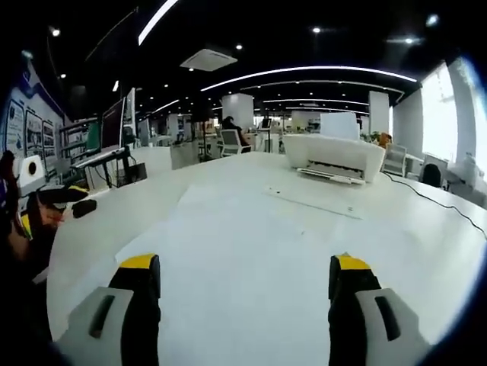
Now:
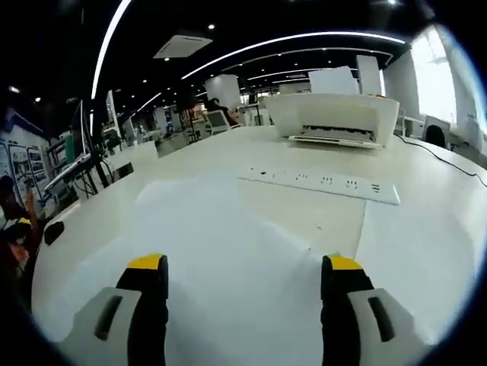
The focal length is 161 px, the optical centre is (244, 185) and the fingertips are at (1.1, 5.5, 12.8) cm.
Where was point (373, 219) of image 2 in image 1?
[348, 232]
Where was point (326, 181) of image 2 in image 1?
[320, 202]
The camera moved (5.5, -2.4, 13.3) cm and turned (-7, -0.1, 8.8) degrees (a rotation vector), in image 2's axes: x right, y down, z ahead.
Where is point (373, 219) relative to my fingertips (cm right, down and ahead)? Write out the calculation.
In image 1: (348, 232)
Lens distortion: too large to triangulate
Depth ≈ 13.5 cm
Right of the camera ≈ 14.6 cm
Down from the camera ≈ 3.9 cm
From the fingertips = (right, down, depth) − fingertips = (14.6, 3.9, 13.5) − (1.1, 5.5, 12.8) = (13.5, -1.6, 0.7) cm
Between the fingers? no
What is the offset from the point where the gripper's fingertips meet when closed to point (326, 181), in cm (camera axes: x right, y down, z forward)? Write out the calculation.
In image 1: (320, 202)
Lens distortion: too large to triangulate
Depth ≈ 22.8 cm
Right of the camera ≈ 13.0 cm
Down from the camera ≈ -0.7 cm
From the fingertips = (right, down, depth) − fingertips = (13.0, -0.7, 22.8) − (1.1, 5.5, 12.8) = (11.9, -6.2, 10.0) cm
Between the fingers? no
